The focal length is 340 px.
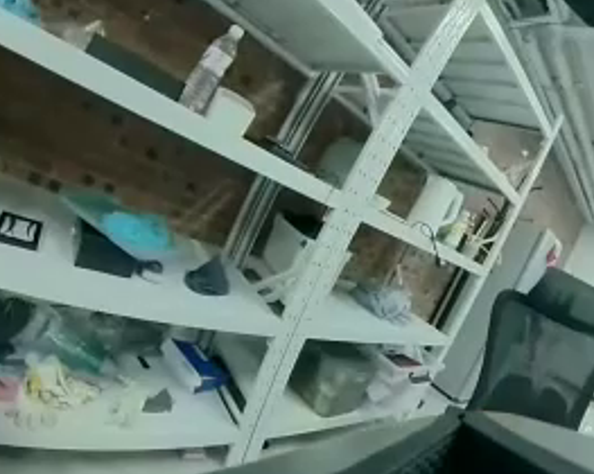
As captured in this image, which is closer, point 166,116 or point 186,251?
point 166,116

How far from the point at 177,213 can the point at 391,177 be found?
3.585ft

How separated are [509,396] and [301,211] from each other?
1166mm

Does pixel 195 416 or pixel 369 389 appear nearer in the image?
pixel 195 416

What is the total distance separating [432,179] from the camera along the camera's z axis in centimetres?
131.6

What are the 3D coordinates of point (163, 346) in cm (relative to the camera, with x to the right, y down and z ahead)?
(-49.7, 38.4, 128.7)

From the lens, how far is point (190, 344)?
1.351 metres

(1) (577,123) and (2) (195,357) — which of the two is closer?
(2) (195,357)

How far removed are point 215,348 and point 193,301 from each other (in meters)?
0.690

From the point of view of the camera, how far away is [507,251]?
202.2 cm

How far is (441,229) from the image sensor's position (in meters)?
1.426

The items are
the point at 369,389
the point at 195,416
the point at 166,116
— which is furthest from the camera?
the point at 369,389

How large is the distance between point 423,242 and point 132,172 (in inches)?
43.18

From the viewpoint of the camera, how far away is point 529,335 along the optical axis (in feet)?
2.938

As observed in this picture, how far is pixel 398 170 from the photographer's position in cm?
184.9

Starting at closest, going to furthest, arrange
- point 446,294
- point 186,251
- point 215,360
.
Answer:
point 186,251 → point 215,360 → point 446,294

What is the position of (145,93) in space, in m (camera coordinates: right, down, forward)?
(-0.308, -0.269, 0.678)

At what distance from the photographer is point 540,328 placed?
889mm

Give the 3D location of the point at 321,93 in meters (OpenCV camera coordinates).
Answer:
(0.076, -0.599, 1.409)

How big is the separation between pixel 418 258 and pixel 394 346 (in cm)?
76.5

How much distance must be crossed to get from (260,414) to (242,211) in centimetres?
77.1

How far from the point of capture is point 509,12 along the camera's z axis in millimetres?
1603

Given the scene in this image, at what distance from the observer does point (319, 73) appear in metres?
1.374
